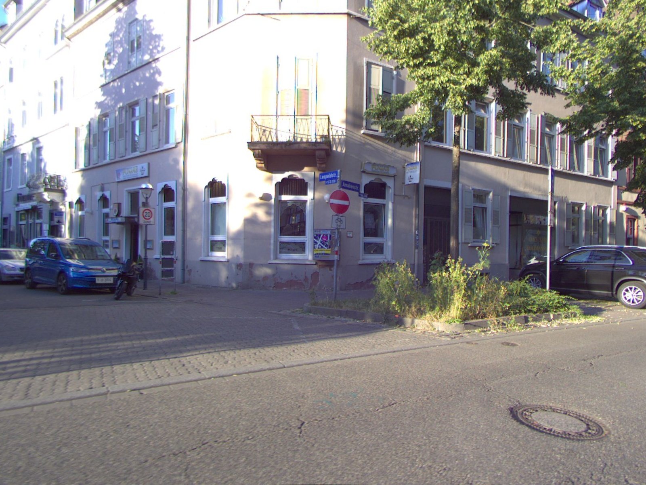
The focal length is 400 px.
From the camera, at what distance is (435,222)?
16.8 meters

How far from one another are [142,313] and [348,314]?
449 centimetres

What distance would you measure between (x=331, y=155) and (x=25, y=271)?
11573mm

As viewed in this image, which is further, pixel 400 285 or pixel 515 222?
pixel 515 222

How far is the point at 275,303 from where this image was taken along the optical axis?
34.2 feet

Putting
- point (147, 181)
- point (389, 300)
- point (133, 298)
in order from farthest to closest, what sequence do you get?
point (147, 181), point (133, 298), point (389, 300)

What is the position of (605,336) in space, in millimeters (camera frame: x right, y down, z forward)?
(4988, 1595, 7005)

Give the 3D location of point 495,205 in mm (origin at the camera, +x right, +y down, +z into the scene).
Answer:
(7884, -1635, 18223)

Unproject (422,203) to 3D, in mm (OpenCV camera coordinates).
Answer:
(4122, -1524, 16408)

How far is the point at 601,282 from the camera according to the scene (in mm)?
12264

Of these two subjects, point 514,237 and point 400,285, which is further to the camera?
point 514,237

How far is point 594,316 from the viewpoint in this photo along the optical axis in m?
9.23

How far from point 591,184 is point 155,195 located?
2312 cm

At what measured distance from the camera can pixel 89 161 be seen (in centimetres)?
2116

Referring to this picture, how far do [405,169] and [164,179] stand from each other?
33.2ft

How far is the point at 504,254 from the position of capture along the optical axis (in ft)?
61.5

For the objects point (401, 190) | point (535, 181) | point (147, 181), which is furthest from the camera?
point (535, 181)

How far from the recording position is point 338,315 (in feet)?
29.5

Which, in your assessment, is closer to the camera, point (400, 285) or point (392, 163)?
point (400, 285)

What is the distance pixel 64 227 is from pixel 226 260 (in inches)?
578

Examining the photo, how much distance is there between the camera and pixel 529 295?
9701 millimetres

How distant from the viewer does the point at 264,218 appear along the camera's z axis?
14192 mm

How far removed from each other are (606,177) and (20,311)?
27.5 metres
